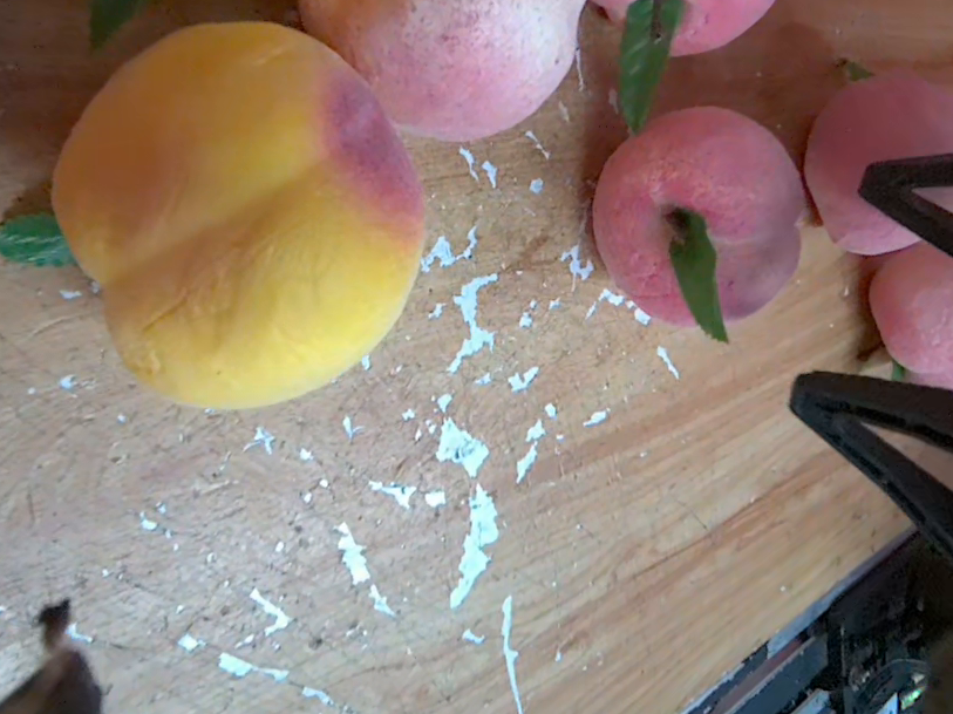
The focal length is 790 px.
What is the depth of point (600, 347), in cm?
31.0
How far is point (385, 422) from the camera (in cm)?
25.1
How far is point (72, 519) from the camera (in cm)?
19.7
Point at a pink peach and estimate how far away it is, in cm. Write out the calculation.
Pixel: (705, 163)
Edge pixels: (593, 226), (803, 204)
Apparent size = √((803 − 593)² + (226 − 204)²) = 211 px
Actual size ≈ 7.4 cm
Distance = focal length × actual size ÷ apparent size = 790 × 7.4 ÷ 211 = 27.7 cm
